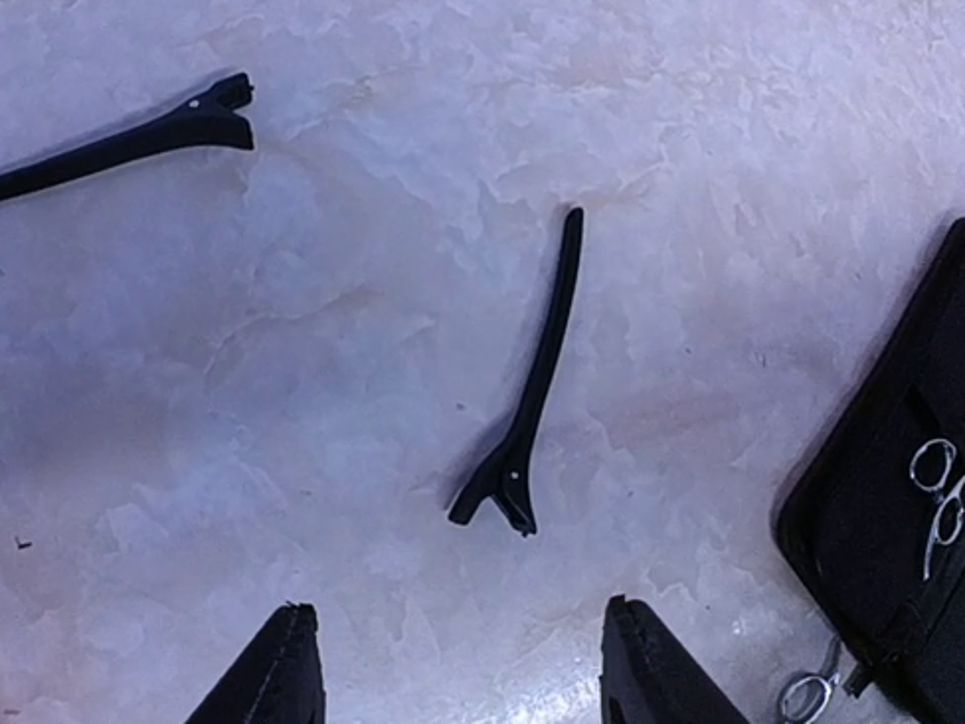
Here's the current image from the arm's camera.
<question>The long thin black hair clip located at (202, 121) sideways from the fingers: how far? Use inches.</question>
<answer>3 inches to the left to line up with the long thin black hair clip located at (202, 121).</answer>
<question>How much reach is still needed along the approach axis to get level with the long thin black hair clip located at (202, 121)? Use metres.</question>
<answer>About 0.15 metres along the axis.</answer>
